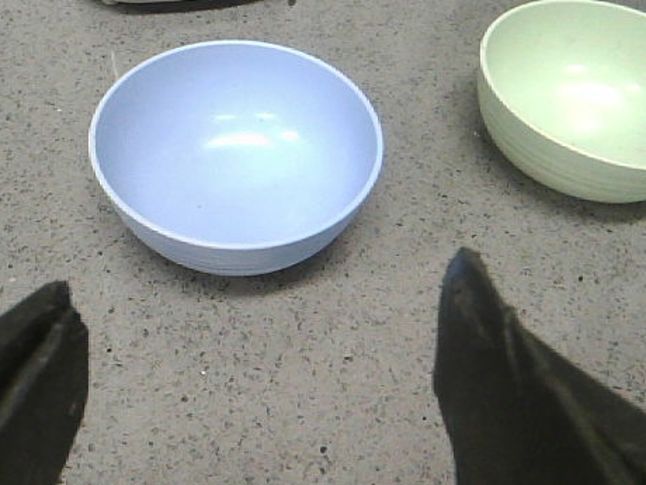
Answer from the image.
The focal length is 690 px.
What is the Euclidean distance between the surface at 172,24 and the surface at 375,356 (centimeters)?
The distance is about 26.3cm.
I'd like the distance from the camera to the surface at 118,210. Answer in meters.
The camera is 0.281m from the surface at 118,210.
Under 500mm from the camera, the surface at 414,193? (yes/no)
Yes.
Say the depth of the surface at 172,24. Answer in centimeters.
Looks like 44.0cm.
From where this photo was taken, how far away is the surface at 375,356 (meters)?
That's 0.311m.
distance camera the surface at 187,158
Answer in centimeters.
35.5cm.
